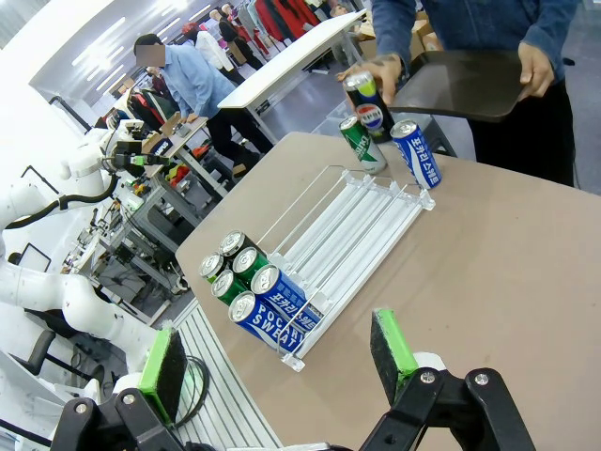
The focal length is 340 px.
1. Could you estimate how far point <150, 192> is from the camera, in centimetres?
251.8cm
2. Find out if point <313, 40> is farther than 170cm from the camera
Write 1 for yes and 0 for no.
1
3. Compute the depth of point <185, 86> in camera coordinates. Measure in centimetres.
223.3cm
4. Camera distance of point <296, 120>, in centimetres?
342.7cm
